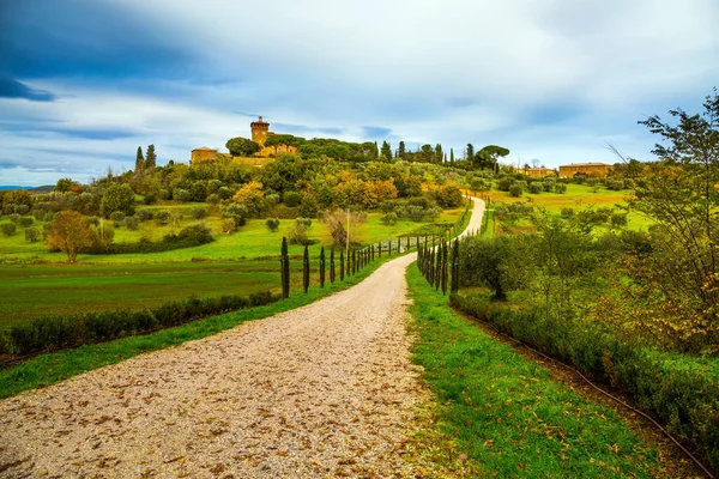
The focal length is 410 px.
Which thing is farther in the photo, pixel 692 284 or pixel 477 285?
pixel 477 285

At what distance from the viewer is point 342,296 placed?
26156mm

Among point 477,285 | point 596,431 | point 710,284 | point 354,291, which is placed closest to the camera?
point 596,431

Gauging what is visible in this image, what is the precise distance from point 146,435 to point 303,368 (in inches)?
161

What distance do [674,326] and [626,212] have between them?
2886 millimetres

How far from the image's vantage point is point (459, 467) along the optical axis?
5.26 m

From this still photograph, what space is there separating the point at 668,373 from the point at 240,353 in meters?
9.39

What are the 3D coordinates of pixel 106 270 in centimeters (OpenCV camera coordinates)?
(-2964, 357, 4831)

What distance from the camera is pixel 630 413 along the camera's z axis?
20.9 feet

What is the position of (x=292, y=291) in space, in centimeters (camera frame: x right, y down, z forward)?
(-449, 352, 2788)

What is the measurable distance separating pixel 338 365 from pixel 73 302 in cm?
1941

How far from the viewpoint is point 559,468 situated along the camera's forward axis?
5.03m

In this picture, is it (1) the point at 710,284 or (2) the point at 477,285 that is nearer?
(1) the point at 710,284

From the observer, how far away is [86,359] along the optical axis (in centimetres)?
1009

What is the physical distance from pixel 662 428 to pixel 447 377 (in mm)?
4008

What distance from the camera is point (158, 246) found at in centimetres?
7125

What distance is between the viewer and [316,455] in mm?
5566

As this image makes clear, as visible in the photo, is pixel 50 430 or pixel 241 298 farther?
pixel 241 298

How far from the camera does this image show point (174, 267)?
50.9m

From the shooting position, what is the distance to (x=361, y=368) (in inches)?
391

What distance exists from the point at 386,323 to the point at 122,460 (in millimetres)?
11655

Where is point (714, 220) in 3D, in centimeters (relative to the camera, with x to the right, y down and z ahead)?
(745, -39, 866)

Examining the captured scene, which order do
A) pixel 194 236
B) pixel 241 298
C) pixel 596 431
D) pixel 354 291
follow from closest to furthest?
1. pixel 596 431
2. pixel 241 298
3. pixel 354 291
4. pixel 194 236
